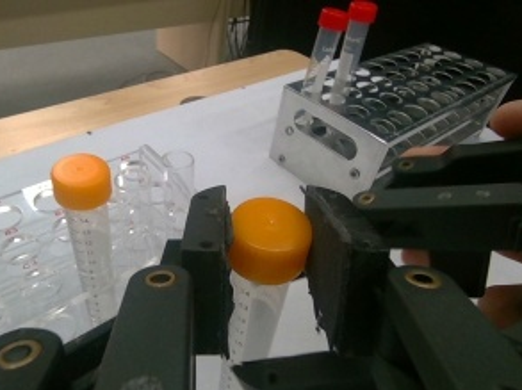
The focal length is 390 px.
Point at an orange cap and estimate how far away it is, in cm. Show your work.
Position in the image: (81, 173)
Edges: (52, 181), (109, 181)
Span in pixels = 109 - 52 = 57 px
True span ≈ 1.9 cm
Distance = focal length · true span / span in pixels = 390 · 1.9 / 57 = 13.0 cm
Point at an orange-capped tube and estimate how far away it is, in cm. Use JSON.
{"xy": [269, 248], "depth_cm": 8.8}
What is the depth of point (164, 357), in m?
0.05
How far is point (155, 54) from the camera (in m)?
2.26
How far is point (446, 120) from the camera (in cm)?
33.0
